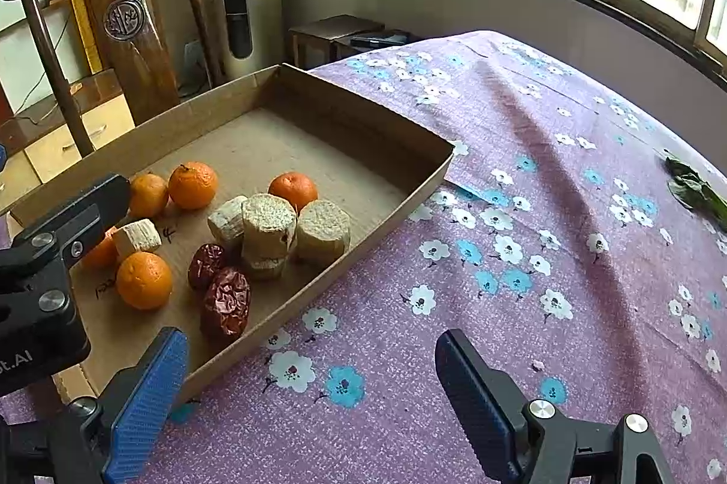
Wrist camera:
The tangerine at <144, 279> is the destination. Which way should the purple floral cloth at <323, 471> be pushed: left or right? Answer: Left
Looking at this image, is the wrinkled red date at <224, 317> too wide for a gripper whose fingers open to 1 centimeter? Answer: Yes
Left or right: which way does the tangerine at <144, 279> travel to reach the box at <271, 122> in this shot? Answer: Right
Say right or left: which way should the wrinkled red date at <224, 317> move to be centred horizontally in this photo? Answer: Right
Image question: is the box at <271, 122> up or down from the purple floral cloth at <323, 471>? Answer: Up
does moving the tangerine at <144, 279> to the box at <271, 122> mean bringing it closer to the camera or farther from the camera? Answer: Farther
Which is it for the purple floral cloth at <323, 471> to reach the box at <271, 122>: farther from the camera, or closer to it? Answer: Farther
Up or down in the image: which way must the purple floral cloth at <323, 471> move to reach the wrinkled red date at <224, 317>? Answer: Up
